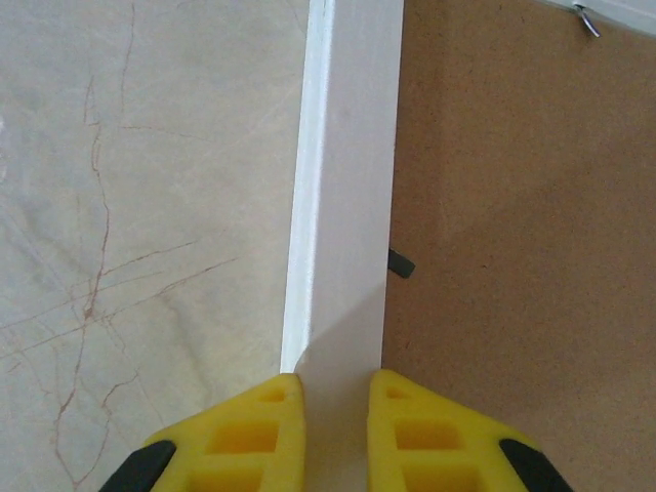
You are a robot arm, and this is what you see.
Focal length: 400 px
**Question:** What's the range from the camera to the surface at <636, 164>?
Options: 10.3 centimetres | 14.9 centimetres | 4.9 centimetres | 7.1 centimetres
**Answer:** 14.9 centimetres

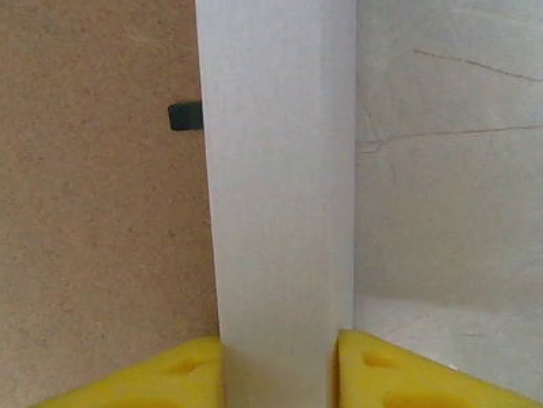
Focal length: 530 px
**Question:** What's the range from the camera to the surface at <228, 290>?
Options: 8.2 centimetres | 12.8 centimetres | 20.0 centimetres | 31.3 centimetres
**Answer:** 8.2 centimetres

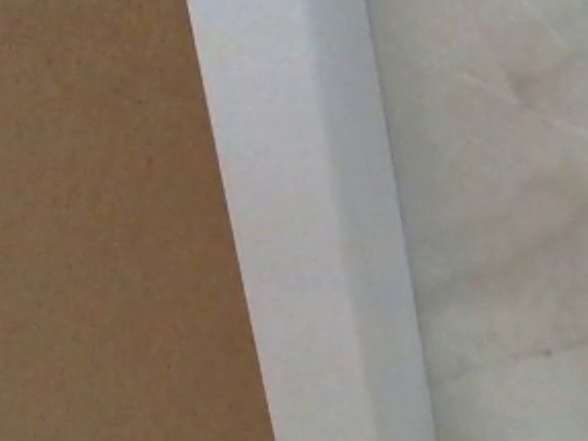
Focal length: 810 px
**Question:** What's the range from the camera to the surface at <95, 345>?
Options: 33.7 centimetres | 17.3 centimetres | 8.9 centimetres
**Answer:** 17.3 centimetres

